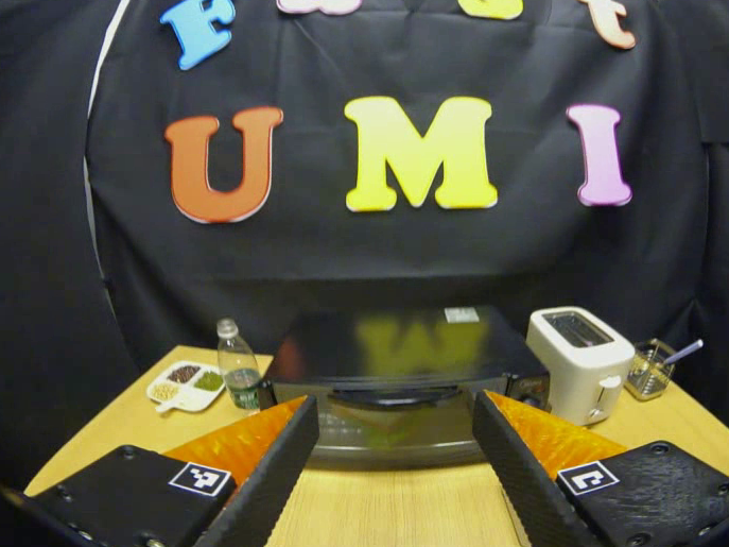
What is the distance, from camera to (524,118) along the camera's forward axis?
651 mm

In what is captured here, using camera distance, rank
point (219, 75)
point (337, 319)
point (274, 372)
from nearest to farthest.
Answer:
point (274, 372) < point (337, 319) < point (219, 75)

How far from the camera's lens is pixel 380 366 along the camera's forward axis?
0.35 meters

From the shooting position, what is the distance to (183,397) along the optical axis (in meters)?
0.51

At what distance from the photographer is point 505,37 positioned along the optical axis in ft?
1.94

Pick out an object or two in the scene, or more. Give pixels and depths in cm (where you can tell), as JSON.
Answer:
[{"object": "glass holder", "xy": [651, 369]}, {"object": "oven", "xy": [399, 386], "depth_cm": 31.9}, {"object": "wooden table", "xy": [383, 534]}, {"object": "bottle", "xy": [239, 377], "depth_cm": 45.1}, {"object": "white toaster", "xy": [579, 377], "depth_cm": 35.9}]

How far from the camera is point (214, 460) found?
87 millimetres

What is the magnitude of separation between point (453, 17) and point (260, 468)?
95.3cm

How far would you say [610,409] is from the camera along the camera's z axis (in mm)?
361

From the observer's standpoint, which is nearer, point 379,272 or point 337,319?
point 337,319

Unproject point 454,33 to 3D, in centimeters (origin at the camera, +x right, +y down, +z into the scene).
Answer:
(20.0, -65.7, 60.0)

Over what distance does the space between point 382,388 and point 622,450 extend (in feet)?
0.86

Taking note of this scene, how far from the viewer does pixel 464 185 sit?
70.7 centimetres

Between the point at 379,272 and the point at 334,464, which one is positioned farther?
the point at 379,272

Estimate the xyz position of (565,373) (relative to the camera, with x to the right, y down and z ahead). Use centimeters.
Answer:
(26.5, 15.9, 38.1)

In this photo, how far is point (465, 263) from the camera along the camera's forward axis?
71.5 cm

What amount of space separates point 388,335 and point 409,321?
0.156ft

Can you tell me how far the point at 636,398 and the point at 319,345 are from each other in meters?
0.55
